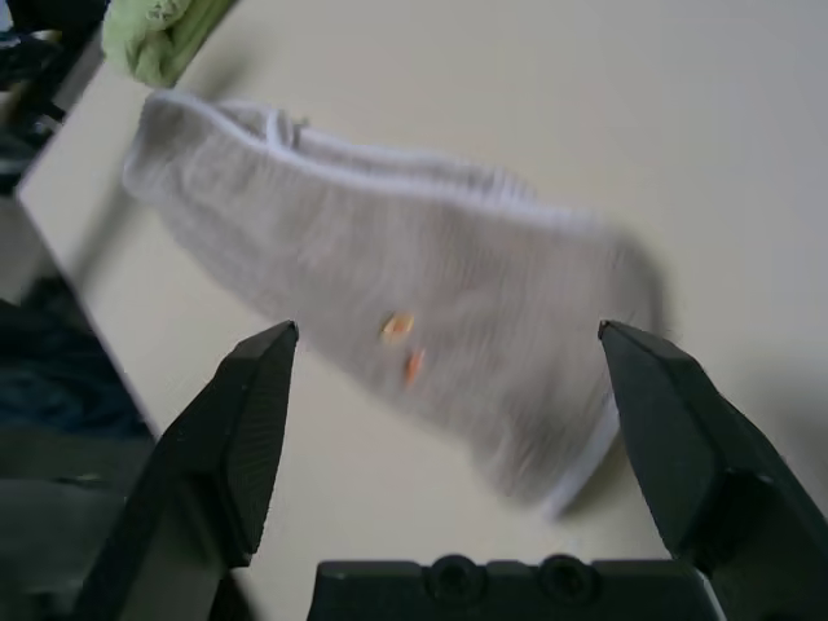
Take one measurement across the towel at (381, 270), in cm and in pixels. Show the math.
Physical size ~ 13.3 cm
Endpoints: (320, 352), (463, 161)
Size in the image = sqrt((463 - 320)**2 + (352 - 161)**2) = 239 px
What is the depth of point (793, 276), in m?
0.192
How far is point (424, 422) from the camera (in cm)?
25.2
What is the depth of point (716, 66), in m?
0.225
